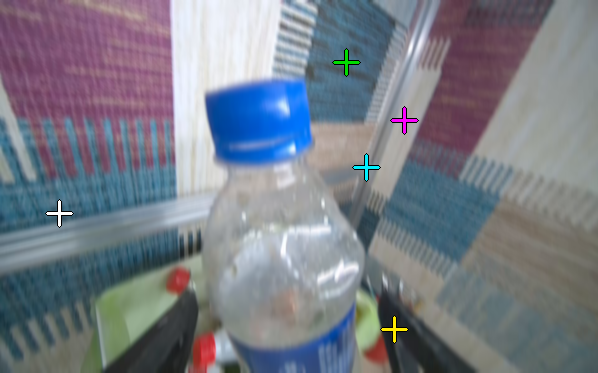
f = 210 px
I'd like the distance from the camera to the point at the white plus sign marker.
The point at the white plus sign marker sits about 24.2 cm away.

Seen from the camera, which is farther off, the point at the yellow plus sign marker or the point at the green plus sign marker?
Farther: the point at the green plus sign marker

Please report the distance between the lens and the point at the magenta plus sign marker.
About 58.5 cm from the camera.

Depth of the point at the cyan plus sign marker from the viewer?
It's about 62.7 cm away.

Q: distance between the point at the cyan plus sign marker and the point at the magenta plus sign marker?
The distance is about 15.7 cm.

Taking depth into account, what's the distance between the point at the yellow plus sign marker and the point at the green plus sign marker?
Looks like 44.3 cm.

